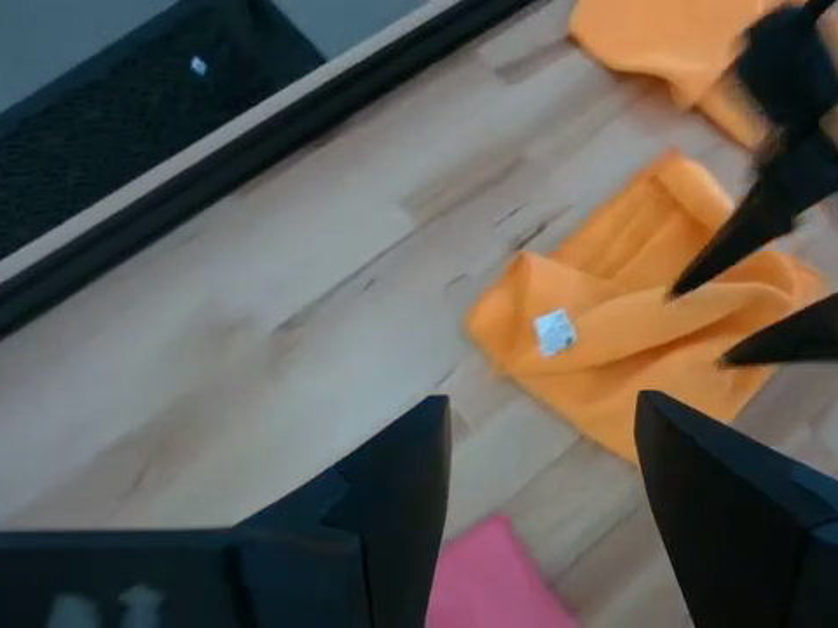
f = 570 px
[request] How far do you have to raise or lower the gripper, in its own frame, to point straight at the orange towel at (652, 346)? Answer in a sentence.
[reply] The up/down offset of the orange towel at (652, 346) from the tool axis, in the gripper's frame, is 8 centimeters down.
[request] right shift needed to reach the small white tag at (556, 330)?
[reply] yep
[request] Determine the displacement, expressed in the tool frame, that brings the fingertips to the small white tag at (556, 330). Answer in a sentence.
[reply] Measured from the fingertips in the gripper's frame, the small white tag at (556, 330) lies 3 centimeters right, 7 centimeters down and 23 centimeters forward.
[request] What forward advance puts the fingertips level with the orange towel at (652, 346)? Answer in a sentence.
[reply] Depth-wise, along the approach, the orange towel at (652, 346) lies in front of the fingers by 24 centimeters.
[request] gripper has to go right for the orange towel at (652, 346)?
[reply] yep
